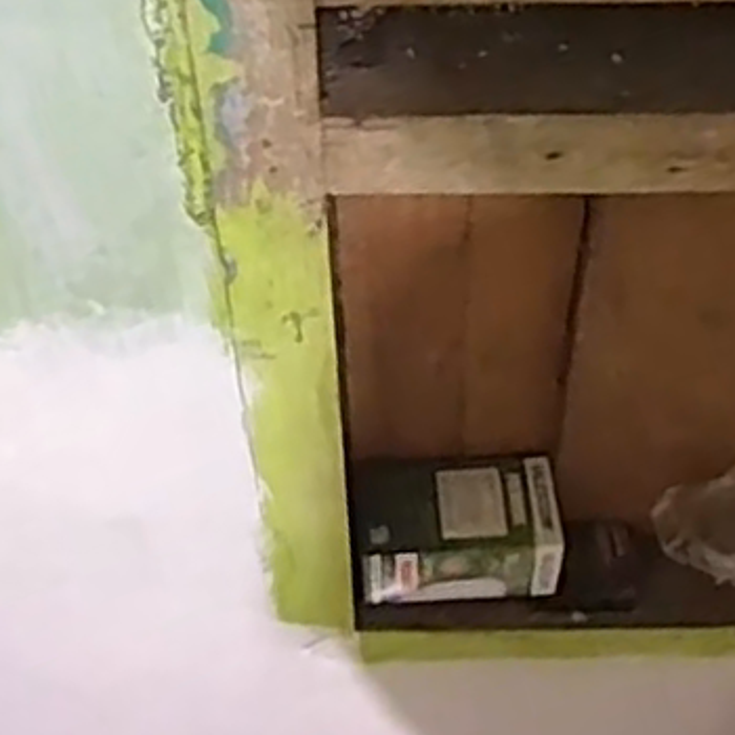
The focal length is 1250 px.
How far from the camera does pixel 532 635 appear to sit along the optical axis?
107.2 cm

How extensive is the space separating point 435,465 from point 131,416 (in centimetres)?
28.3

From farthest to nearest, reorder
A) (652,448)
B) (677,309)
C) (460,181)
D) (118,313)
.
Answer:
(652,448), (677,309), (118,313), (460,181)

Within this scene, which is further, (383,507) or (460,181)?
(383,507)

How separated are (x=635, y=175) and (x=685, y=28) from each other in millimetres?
80

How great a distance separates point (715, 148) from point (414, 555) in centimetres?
47.5

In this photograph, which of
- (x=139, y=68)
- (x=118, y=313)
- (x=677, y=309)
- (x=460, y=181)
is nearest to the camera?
(x=139, y=68)

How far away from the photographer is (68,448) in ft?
2.79

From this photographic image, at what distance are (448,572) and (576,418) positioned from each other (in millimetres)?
160

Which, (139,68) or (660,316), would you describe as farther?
(660,316)

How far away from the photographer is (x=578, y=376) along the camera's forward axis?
931 mm

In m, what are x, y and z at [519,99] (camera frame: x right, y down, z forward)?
(0.075, -0.132, 0.612)

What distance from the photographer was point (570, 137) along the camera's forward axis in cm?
62.0

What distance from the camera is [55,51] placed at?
1.885ft

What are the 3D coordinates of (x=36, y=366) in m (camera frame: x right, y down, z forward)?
(-0.201, -0.001, 0.762)

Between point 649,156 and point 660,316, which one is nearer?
point 649,156

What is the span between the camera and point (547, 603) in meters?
1.07

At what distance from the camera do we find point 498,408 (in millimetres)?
983

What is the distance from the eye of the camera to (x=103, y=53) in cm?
57.0

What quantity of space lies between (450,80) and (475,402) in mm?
403

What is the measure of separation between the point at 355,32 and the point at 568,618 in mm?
606

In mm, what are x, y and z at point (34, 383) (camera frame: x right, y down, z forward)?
(-206, 9, 777)

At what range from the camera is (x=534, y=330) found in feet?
3.04
